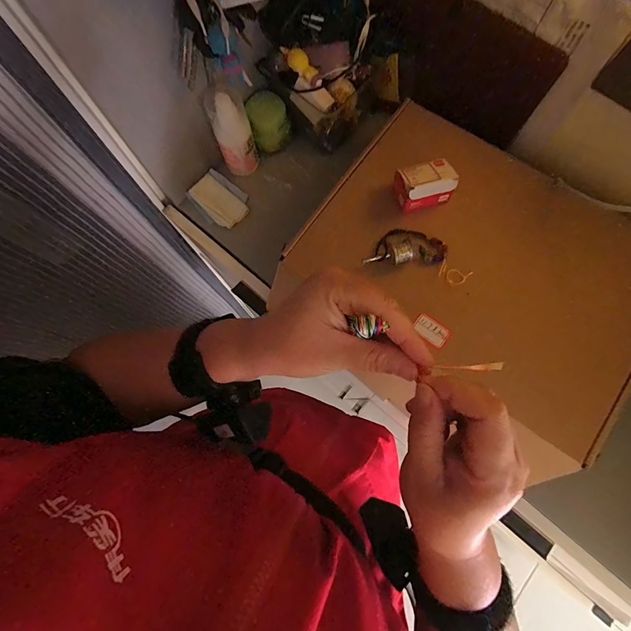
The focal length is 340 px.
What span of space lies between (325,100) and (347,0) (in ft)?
0.34

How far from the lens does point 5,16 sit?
241 millimetres

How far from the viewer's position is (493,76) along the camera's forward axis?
415 millimetres

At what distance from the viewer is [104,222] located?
1.479 ft

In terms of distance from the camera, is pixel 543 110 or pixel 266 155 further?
pixel 266 155

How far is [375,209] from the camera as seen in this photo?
0.51m

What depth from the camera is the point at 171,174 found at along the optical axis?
456 mm

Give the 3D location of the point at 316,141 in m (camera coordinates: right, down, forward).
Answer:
(0.002, -0.246, 0.480)

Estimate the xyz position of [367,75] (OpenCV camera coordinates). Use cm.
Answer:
(6.8, -31.7, 45.0)

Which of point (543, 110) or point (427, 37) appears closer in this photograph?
point (543, 110)

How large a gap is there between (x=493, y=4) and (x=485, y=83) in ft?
0.31

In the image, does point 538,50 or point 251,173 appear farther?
point 251,173

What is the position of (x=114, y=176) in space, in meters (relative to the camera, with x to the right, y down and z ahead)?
(-0.247, -0.171, 0.419)

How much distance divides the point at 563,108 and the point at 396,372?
1.182 feet

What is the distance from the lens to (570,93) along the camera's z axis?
34.5 cm

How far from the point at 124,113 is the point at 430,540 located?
1.581ft

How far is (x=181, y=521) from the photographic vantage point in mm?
243

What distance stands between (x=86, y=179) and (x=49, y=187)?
39 mm

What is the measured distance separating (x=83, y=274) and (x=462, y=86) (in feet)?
1.85

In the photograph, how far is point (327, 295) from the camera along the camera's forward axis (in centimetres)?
20.6

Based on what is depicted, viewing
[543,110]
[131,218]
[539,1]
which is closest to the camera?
[539,1]

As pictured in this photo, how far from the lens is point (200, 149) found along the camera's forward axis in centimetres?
45.0

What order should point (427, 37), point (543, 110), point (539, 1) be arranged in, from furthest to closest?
point (427, 37) → point (543, 110) → point (539, 1)
